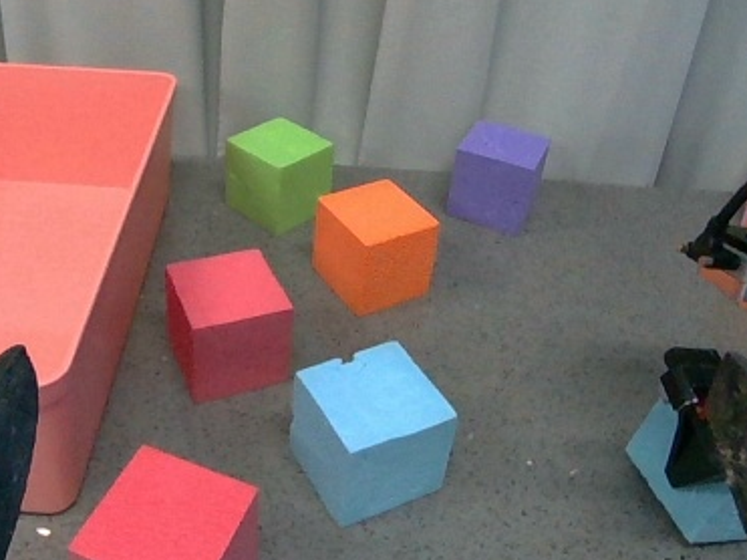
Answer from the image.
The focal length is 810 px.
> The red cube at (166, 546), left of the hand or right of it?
Pretty sure it's left.
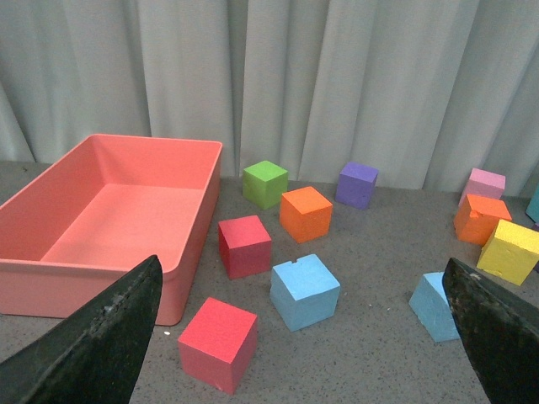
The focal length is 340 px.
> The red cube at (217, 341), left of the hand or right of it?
Pretty sure it's left.
